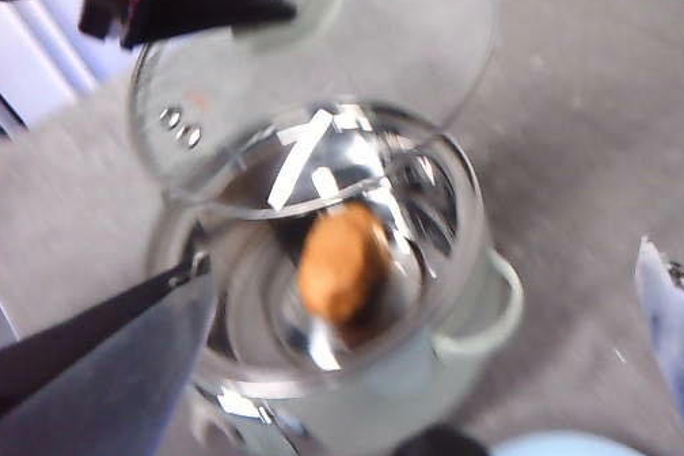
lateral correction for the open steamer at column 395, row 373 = left
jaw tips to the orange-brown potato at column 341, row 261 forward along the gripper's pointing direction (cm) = 26.3
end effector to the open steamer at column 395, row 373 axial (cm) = 18.0
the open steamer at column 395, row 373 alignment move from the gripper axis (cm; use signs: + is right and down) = (-2.1, 18.5)
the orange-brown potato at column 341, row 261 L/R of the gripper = left
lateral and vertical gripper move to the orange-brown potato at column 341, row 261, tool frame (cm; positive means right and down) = (-6.3, 15.7)
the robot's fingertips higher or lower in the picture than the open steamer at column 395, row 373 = higher
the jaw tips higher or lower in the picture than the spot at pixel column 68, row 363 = higher
